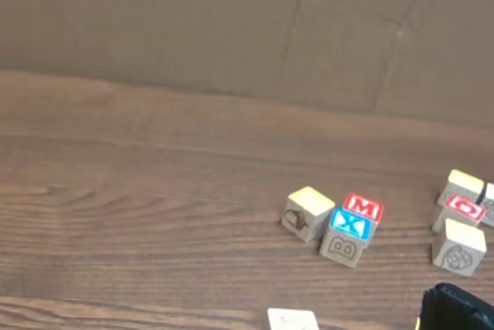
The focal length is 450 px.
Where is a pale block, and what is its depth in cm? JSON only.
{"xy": [310, 205], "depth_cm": 36.7}
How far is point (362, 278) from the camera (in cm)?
34.5
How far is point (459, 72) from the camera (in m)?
0.620
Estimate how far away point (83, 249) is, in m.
0.332
